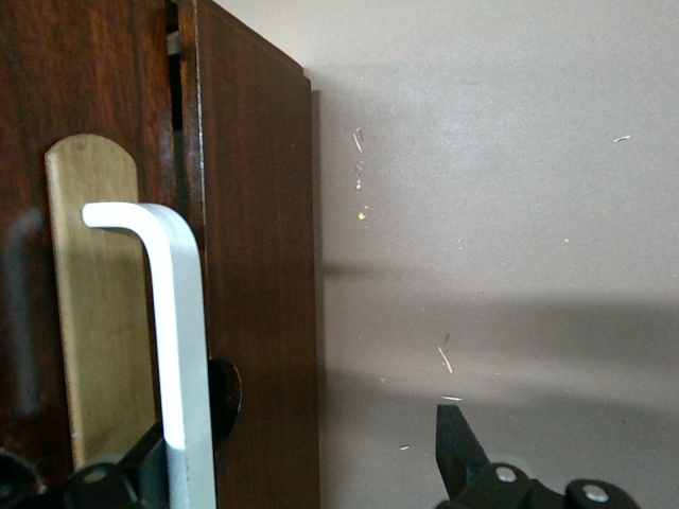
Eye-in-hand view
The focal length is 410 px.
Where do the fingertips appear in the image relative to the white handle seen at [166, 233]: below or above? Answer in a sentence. The fingertips appear below the white handle seen at [166, 233] in the image.
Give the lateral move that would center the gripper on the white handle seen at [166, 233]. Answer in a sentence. Centering the tool tip on the white handle seen at [166, 233] calls for a sideways translation of 0.040 meters to the left.
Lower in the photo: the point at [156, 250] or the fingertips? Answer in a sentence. In the photo, the fingertips appear lower than the point at [156, 250].
